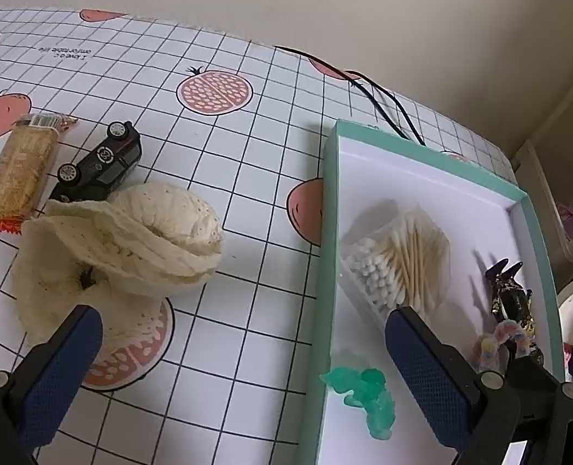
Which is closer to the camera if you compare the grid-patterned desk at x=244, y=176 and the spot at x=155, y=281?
the spot at x=155, y=281
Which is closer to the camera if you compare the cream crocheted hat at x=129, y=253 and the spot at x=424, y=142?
the cream crocheted hat at x=129, y=253
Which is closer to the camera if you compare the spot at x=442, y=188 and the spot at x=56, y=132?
the spot at x=56, y=132
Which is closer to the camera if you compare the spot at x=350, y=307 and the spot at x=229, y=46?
the spot at x=350, y=307
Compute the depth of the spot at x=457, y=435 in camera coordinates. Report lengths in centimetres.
6.6 cm
